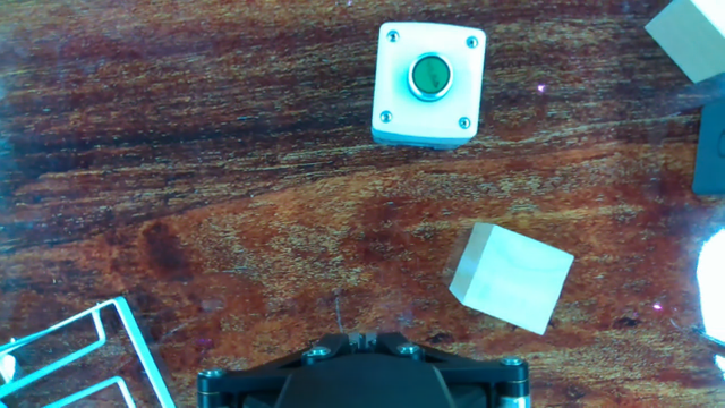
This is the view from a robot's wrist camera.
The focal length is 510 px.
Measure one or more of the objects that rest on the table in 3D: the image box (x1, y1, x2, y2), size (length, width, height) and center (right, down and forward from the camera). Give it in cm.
- white cube block: [450, 223, 574, 334]; [6.5, 5.9, 6.1]; [10.5, 5.1, 38.0] cm

